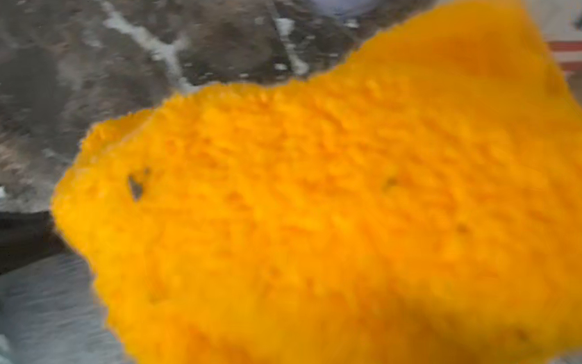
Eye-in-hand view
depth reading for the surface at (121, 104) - 28.7cm
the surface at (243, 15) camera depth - 25.1cm
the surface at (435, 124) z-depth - 6.9cm
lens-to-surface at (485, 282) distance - 6.6cm
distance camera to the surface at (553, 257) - 6.6cm
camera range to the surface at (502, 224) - 6.6cm
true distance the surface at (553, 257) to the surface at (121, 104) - 26.9cm
